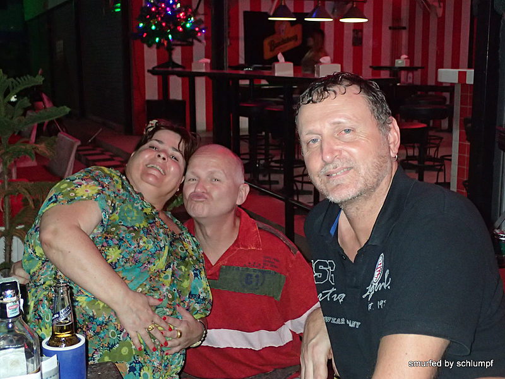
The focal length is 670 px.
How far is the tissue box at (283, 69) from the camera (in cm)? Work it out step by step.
Endpoints: (273, 69), (293, 69)
True size ~ 13.3 cm
Apparent size = 293 - 273 = 20 px
Depth = focal length * true size / apparent size = 670 * 13.3 / 20 = 445.6 cm
